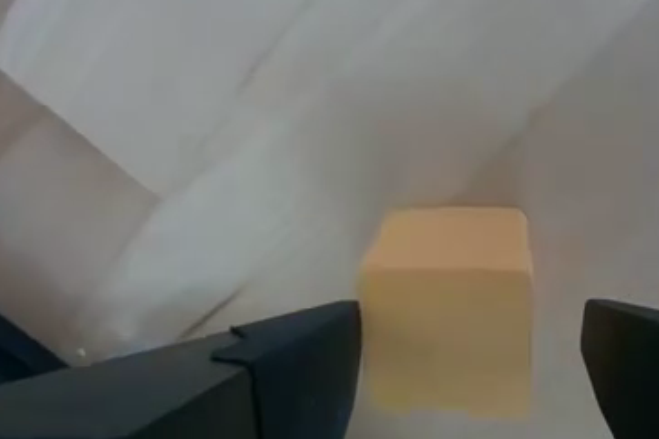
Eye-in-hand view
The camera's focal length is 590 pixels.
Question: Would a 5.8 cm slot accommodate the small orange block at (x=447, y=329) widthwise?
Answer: yep

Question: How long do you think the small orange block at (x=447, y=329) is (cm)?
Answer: 3.8 cm

